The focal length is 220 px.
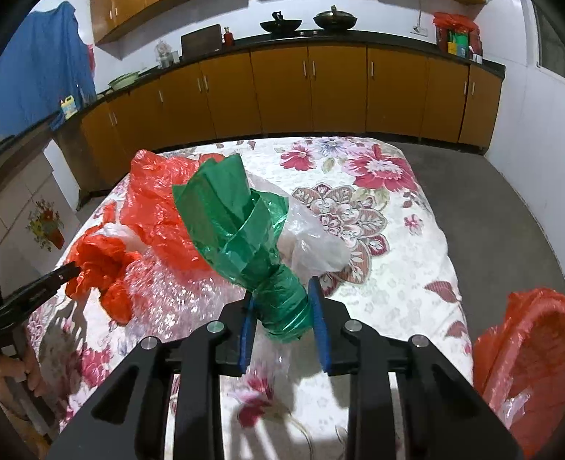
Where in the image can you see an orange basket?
(532, 355)

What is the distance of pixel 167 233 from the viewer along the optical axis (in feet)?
0.438

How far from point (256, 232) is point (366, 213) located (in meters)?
0.178

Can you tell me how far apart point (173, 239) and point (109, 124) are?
6.167 feet

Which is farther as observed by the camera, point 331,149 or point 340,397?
point 331,149

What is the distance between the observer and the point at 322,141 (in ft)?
1.136

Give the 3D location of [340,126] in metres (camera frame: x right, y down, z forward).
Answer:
(0.406, -0.722, 1.417)

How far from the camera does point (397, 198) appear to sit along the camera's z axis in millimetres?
239

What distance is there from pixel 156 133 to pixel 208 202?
2.052m

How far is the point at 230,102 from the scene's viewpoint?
1382mm

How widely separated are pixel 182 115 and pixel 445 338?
190.9 cm

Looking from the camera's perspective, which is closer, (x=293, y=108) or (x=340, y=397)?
(x=340, y=397)

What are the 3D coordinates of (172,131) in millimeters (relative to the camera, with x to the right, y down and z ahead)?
(-924, -821, 1585)

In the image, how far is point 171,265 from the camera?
0.134 m

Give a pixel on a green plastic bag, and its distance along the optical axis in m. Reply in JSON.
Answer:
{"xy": [242, 228], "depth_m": 0.075}

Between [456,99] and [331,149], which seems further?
[456,99]

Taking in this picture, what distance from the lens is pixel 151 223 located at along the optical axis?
140 mm

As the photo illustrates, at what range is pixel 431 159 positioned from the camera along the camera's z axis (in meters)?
1.225

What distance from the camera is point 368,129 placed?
1387mm
